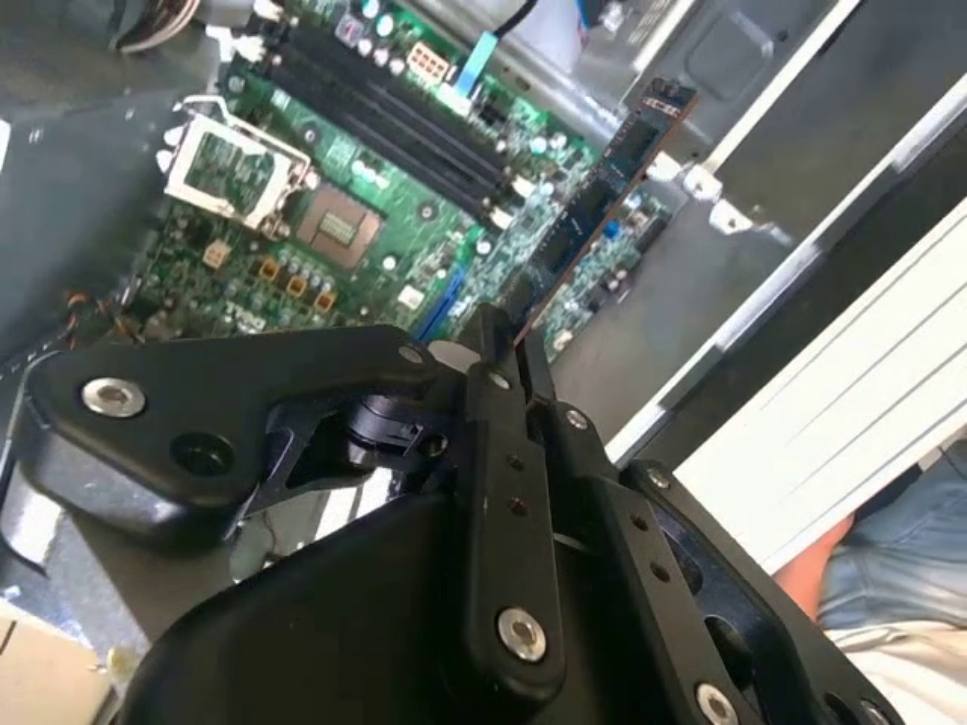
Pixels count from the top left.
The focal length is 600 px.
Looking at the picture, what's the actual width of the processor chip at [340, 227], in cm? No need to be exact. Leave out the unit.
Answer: 4
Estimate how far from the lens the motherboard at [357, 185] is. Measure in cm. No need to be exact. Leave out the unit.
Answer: 34
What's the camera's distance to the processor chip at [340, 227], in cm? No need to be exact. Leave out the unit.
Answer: 35
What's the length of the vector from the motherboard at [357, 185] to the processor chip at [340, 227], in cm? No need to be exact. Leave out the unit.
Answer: 3
